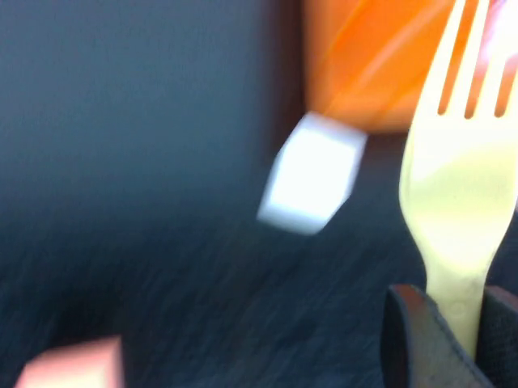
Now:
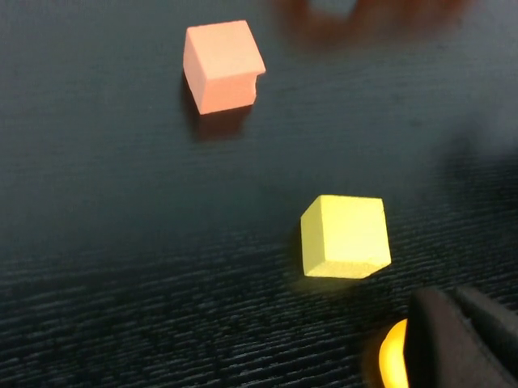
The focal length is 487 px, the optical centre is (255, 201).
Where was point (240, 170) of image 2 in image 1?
out of view
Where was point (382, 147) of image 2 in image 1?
out of view
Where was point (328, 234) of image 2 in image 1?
out of view
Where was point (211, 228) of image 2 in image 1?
out of view
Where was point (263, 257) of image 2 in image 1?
out of view
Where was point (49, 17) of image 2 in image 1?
out of view
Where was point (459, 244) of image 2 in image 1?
out of view
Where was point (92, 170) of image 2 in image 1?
out of view
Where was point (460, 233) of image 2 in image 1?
out of view
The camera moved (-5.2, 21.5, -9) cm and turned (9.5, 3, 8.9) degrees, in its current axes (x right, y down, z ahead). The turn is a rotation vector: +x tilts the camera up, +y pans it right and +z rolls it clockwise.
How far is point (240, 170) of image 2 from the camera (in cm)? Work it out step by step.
Same point in image 1: out of view, so can't triangulate
Estimated depth ≈ 30.2 cm
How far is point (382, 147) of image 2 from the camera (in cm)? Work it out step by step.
Same point in image 1: out of view, so can't triangulate
Estimated depth ≈ 33.3 cm
